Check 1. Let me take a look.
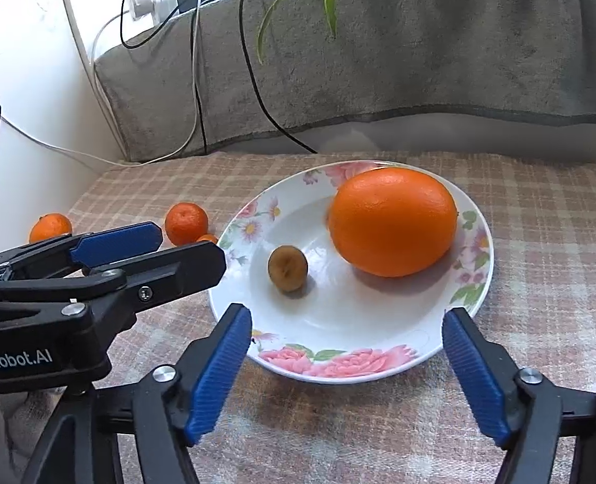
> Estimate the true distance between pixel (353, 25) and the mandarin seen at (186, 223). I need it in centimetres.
23.9
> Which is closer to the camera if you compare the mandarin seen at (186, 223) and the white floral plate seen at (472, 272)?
white floral plate
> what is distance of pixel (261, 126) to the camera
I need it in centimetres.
37.2
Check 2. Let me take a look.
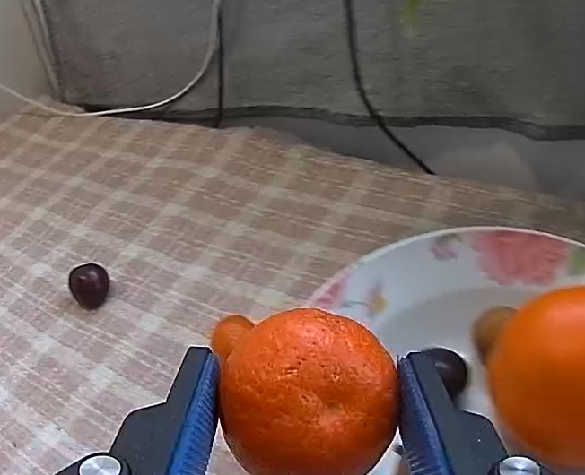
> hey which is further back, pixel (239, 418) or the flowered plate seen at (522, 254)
flowered plate seen at (522, 254)
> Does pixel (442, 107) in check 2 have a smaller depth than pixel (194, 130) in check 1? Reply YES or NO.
YES
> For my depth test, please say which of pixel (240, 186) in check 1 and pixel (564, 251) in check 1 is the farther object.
pixel (240, 186) in check 1
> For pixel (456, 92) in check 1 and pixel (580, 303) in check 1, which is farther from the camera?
pixel (456, 92) in check 1
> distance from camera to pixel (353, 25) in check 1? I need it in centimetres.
24.9
